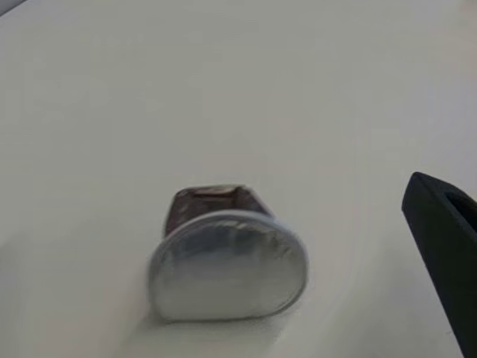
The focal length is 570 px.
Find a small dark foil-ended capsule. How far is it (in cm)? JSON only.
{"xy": [230, 257], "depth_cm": 12.3}
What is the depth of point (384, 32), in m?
0.22
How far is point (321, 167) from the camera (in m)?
0.18
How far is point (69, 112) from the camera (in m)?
0.19
